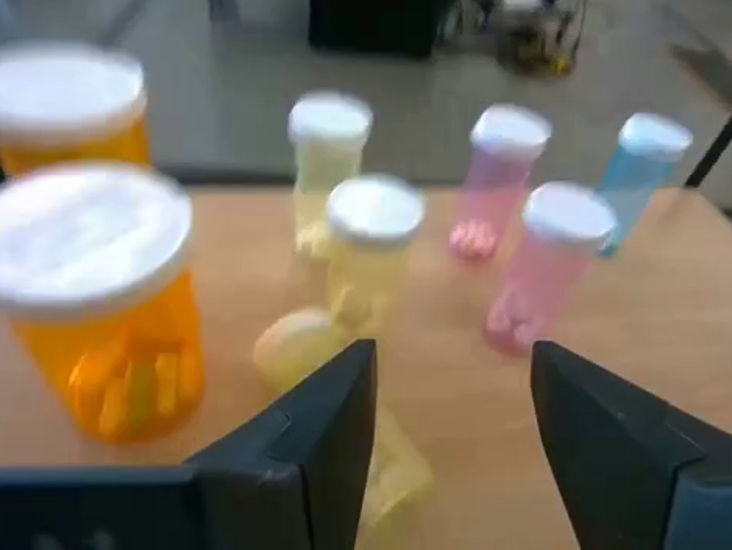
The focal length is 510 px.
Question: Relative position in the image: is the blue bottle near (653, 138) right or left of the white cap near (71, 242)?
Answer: right

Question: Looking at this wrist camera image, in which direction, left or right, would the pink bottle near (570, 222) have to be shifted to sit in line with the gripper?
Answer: left

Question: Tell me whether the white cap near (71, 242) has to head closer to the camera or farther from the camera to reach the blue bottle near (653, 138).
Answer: farther

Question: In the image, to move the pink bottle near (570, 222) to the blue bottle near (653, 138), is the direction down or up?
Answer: up

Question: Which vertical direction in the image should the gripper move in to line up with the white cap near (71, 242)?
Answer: up

